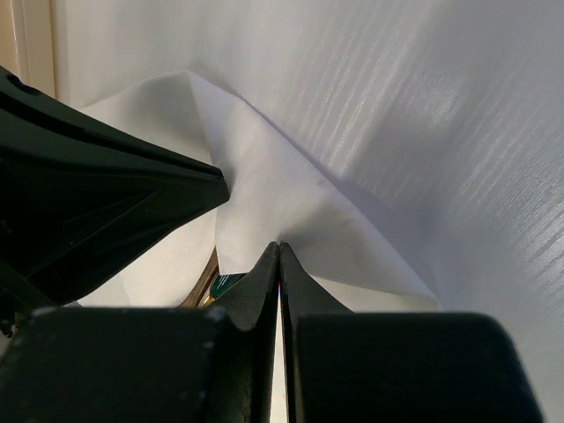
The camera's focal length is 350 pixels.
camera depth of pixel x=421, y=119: 11.8 centimeters
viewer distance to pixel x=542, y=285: 11.3 centimeters
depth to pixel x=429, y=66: 11.2 centimeters
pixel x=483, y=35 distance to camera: 10.3 centimeters
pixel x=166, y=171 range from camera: 13.1 centimeters
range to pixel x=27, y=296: 11.3 centimeters
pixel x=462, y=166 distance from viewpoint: 11.5 centimeters
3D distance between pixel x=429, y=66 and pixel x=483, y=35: 1.6 centimeters
